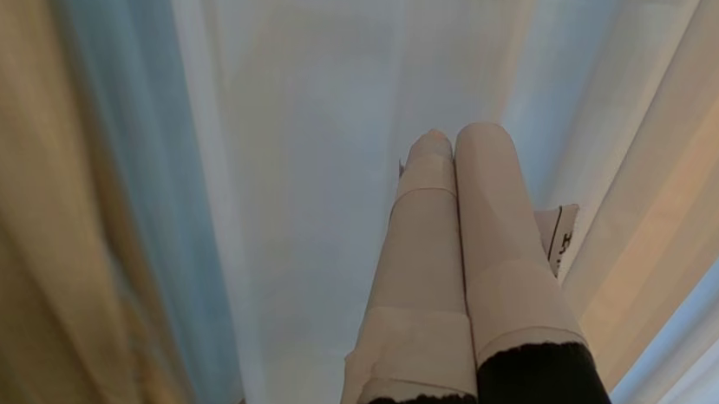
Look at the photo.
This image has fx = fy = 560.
what depth is the sheer seen at (337, 130) at
No need to be exact.
Answer:
497 mm
Say the depth of the spot at (585, 55). No need to be exact.
Answer:
413 mm
Camera distance of the spot at (559, 104)? No need to be exact.
Answer:
447 mm
I want to know how far the spot at (294, 190) is from the camera. No need to be exact.
Answer:
548 mm
depth of the spot at (264, 286) relative to the spot at (559, 87), how much more
No need to be exact.
Answer:
209 mm
what is distance between the spot at (559, 104) and the sheer seen at (337, 130)
No need to be exact.
Answer:
191 mm
Tell me the distance from the viewpoint to the spot at (258, 16). No need to be exact.
Answer:
429 mm
